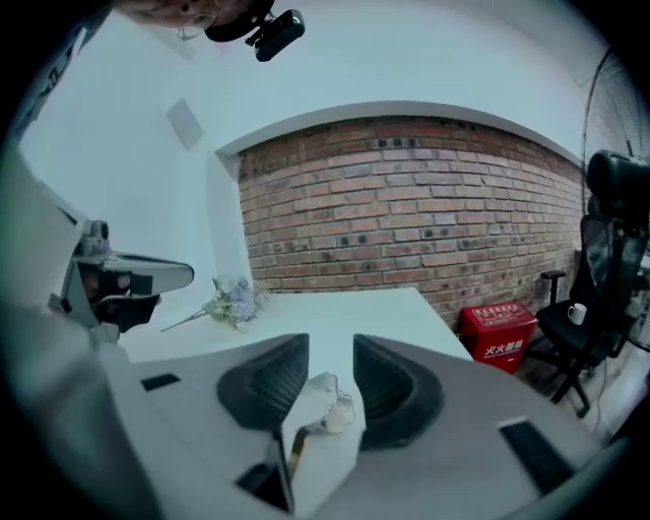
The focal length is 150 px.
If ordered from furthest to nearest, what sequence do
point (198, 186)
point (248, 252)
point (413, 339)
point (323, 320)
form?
point (248, 252)
point (198, 186)
point (323, 320)
point (413, 339)

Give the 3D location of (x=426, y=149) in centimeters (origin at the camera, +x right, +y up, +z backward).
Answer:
(43.1, 48.8, -52.7)

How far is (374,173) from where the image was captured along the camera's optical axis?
59.0 cm

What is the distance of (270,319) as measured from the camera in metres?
0.354

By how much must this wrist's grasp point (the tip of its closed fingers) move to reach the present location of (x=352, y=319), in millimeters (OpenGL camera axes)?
(60, -79, -216)

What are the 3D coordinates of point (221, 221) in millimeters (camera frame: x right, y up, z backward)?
(-497, 175, -619)

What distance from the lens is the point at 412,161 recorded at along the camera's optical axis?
55.1 centimetres

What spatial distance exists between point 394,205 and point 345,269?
34.8 cm

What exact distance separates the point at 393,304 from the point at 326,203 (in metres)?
0.489

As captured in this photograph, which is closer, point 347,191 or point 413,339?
point 413,339

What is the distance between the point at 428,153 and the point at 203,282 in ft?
3.635

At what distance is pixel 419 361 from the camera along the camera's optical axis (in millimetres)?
62

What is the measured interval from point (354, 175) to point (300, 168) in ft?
0.831

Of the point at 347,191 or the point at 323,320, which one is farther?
the point at 347,191

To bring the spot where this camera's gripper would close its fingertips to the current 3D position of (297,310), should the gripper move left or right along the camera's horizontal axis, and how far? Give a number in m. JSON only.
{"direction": "left", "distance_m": 0.078}

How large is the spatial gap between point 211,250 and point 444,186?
41.20 inches

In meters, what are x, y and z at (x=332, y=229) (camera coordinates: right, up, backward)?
(0.016, 0.133, -0.659)

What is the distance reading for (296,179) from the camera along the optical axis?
0.650 m

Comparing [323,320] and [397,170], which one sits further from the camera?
[397,170]

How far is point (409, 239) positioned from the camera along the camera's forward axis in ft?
1.995

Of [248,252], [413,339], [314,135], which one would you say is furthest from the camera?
[248,252]

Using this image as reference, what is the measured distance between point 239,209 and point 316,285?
56.4cm

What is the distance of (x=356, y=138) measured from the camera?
57.3 centimetres

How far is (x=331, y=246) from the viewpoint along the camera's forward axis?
2.205 ft

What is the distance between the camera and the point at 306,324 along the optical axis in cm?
32.3

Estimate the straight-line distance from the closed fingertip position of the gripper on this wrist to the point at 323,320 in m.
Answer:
0.243

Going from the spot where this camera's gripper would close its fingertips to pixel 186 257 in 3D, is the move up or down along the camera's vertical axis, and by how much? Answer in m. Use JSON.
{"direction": "up", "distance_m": 0.061}
